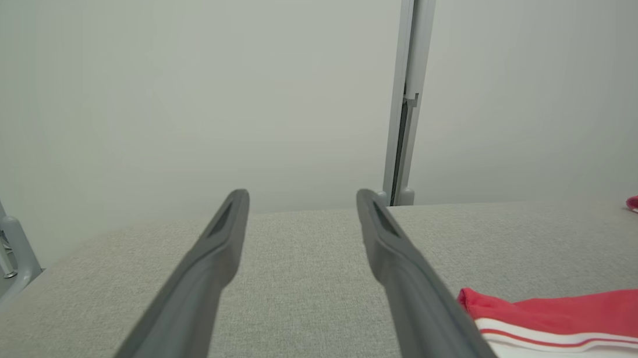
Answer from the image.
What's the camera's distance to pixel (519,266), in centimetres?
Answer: 31.7 centimetres
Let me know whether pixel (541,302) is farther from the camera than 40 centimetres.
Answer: no
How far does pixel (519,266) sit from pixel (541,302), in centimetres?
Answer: 6.2 centimetres
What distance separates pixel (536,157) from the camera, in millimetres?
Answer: 830 millimetres
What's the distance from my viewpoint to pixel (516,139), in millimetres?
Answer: 801 millimetres
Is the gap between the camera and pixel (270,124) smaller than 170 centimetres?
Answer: yes
